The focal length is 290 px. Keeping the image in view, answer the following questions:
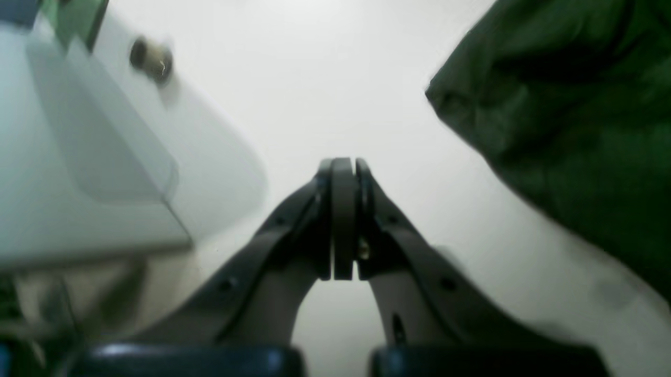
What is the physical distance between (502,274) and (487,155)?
89mm

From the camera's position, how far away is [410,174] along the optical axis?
0.798 feet

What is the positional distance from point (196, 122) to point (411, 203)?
326mm

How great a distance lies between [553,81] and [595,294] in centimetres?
13.9

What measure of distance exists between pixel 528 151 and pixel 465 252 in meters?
0.086

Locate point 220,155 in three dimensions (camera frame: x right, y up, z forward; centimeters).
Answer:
(-16.0, 4.7, 37.8)

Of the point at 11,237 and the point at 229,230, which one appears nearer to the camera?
the point at 11,237

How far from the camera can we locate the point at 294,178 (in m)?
0.313

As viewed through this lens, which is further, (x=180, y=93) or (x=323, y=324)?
(x=180, y=93)

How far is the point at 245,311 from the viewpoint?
0.058 meters

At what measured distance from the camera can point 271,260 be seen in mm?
72

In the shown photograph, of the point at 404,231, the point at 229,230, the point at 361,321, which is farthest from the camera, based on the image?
the point at 229,230

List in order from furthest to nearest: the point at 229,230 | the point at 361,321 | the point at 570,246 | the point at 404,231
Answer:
the point at 229,230 → the point at 361,321 → the point at 570,246 → the point at 404,231

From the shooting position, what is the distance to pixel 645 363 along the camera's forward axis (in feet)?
0.556

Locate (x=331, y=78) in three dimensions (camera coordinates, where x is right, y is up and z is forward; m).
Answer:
(-0.010, 0.114, 0.289)

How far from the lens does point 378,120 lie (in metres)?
0.259

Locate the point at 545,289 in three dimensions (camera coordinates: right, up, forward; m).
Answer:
(0.141, -0.068, 0.195)

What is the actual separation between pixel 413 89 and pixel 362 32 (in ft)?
0.265

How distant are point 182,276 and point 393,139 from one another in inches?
14.40

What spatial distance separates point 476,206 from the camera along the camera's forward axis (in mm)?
218

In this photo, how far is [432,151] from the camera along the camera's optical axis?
9.20 inches

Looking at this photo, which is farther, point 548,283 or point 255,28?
point 255,28

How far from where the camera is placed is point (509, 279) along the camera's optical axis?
0.209m
